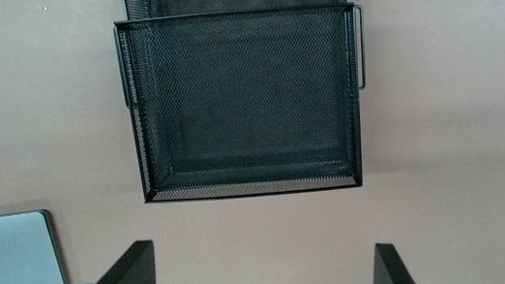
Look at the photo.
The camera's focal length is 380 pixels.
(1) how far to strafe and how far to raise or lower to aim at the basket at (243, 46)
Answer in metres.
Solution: left 0.055; up 0.115
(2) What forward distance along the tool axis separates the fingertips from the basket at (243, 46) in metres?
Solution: 0.383
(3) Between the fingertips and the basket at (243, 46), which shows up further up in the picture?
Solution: the basket at (243, 46)
